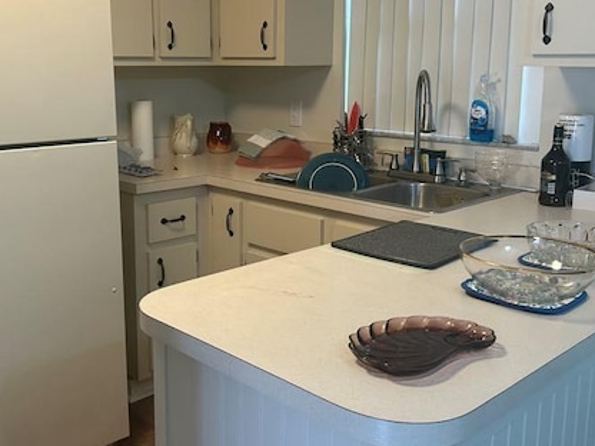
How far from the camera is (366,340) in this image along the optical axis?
3.70 ft

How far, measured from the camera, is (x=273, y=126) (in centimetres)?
340

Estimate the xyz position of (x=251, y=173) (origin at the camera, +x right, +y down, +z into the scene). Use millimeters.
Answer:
(-192, -203, 2886)

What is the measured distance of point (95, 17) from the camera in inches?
81.0

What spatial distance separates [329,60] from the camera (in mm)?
3107

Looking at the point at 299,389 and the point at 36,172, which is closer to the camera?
the point at 299,389

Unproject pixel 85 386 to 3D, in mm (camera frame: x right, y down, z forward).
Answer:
(-682, 525, 2258)

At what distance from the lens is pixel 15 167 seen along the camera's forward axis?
6.42ft

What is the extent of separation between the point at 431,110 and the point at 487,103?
0.21 m

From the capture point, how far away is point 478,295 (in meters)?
1.39

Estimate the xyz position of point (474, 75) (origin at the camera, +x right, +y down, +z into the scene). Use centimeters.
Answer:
(66, -56, 267)

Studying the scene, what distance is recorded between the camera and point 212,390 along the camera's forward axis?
1270mm

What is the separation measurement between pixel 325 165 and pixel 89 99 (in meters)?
0.92

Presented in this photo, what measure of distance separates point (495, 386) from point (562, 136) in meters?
1.38

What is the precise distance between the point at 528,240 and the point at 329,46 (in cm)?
170

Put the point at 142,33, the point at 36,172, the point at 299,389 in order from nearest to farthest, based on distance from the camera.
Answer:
the point at 299,389 < the point at 36,172 < the point at 142,33

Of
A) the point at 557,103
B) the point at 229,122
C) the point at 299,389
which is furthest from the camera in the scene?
the point at 229,122

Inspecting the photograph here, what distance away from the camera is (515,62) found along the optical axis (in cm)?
254

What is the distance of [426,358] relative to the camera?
3.53 feet

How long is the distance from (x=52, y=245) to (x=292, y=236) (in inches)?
34.9

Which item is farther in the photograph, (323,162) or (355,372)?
(323,162)

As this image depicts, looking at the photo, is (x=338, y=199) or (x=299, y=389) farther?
(x=338, y=199)

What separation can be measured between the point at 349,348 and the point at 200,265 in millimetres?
1888
